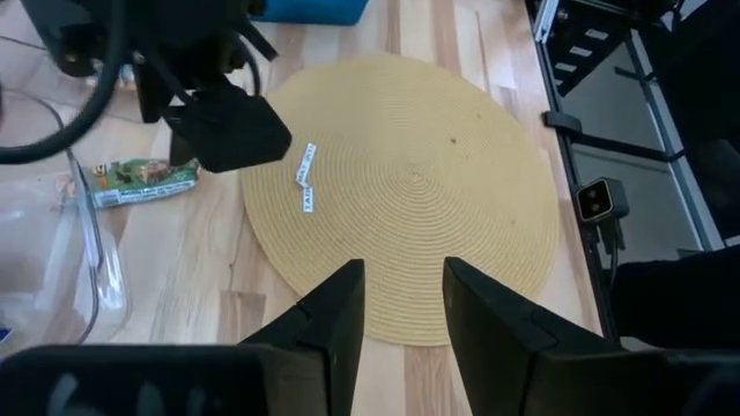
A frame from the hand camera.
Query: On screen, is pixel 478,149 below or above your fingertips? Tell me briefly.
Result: In the shot, pixel 478,149 is above the fingertips.
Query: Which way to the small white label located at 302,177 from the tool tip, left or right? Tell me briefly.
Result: From what I can see, left.
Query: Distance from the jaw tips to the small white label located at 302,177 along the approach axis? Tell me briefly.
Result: Still 0.29 m.
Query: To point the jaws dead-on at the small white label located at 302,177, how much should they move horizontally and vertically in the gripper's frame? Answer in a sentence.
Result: You'd move 0.09 m to the left and 0.05 m down.
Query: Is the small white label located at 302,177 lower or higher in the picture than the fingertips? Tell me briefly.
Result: In the picture, the small white label located at 302,177 appears higher than the fingertips.
